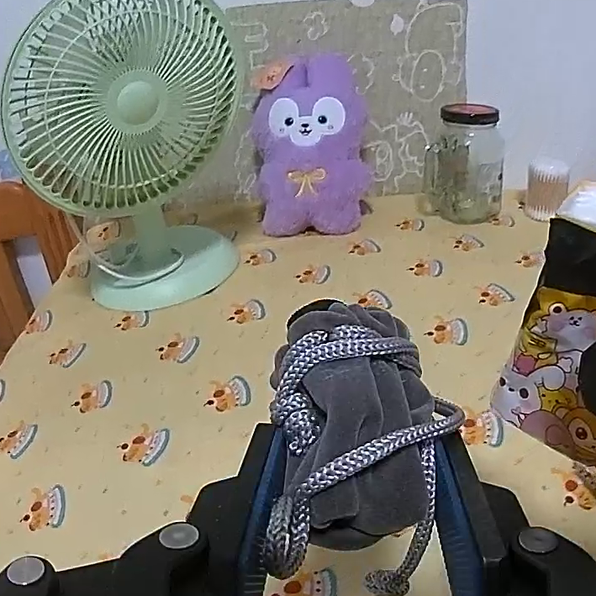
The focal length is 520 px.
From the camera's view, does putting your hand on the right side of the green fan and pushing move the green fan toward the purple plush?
no
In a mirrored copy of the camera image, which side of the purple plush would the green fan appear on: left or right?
right
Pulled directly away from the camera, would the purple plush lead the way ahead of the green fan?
yes
